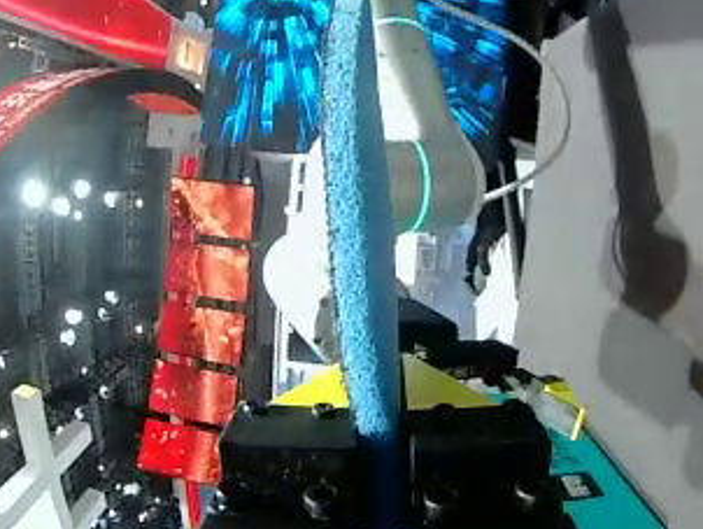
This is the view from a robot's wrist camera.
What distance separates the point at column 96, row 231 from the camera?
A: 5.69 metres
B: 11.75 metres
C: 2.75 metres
A
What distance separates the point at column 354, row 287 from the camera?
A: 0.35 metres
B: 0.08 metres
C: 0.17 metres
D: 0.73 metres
B
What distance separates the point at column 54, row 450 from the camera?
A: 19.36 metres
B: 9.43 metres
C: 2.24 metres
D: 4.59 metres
D
